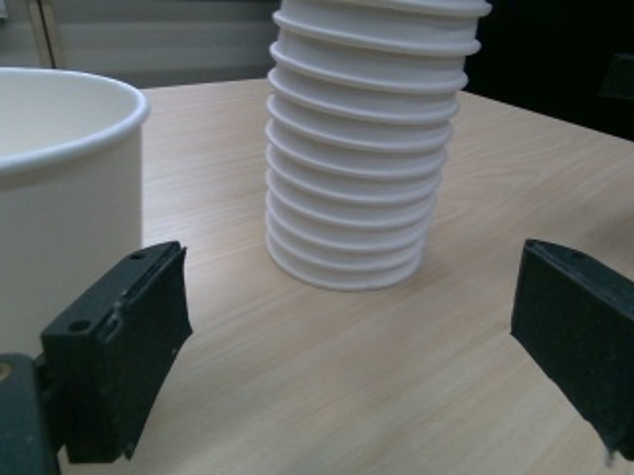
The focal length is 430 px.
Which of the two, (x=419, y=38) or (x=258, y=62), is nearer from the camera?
(x=419, y=38)

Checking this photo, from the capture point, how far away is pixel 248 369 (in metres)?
0.166

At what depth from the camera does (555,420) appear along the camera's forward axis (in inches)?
6.23

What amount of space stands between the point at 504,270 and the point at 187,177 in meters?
0.213

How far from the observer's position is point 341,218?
191mm

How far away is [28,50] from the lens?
51.06 inches

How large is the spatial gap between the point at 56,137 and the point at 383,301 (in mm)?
155

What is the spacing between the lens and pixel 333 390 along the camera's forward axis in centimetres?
16.1

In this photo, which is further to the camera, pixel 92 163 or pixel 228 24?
pixel 228 24

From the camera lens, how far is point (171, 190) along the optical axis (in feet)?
0.926

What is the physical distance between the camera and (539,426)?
15.5 cm

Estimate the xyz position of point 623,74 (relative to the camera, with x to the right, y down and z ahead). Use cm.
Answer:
(17.5, -9.4, 24.8)

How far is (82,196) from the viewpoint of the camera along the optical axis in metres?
0.111

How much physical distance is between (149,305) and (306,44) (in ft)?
0.416

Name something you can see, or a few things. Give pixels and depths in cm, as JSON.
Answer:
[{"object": "cup", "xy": [8, 198], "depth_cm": 9.7}]

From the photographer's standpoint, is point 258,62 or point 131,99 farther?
point 258,62

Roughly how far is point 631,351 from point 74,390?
0.082 metres

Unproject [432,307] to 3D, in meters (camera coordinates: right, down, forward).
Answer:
(0.055, 0.034, 0.206)
